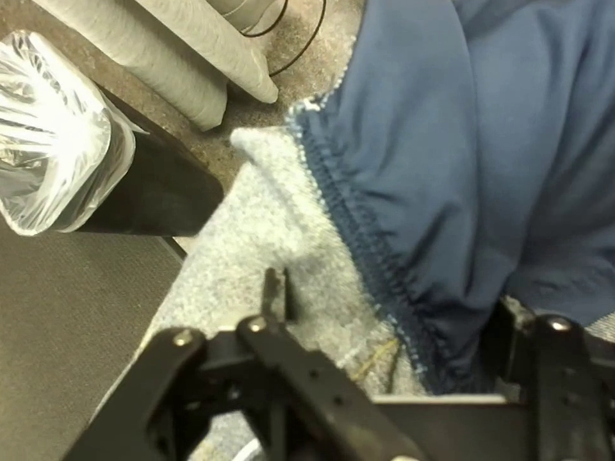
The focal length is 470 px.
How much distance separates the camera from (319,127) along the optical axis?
0.138m

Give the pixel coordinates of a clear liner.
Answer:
(34, 127)

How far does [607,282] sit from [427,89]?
3.59 inches

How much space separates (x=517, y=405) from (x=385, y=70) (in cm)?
9.2

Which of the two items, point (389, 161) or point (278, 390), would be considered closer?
point (278, 390)

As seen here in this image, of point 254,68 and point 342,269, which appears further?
point 254,68

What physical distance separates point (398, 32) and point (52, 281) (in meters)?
1.496

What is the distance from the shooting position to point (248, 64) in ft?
3.310

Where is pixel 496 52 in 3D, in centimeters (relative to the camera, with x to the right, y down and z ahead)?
(5.5, -5.2, 14.1)

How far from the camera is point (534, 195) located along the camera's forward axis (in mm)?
132

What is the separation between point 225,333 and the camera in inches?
4.93

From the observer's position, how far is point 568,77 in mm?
129

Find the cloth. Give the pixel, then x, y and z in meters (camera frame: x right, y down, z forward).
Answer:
(515, 127), at (0.057, -0.028, 0.132)

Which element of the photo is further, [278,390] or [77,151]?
[77,151]

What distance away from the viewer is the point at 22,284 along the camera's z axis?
4.664ft

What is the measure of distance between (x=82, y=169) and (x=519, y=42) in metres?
0.778

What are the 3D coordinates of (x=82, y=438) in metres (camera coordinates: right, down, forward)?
(-0.040, 0.037, 0.082)

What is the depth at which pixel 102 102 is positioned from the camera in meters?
0.778

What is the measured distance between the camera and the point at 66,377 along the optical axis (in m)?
1.334
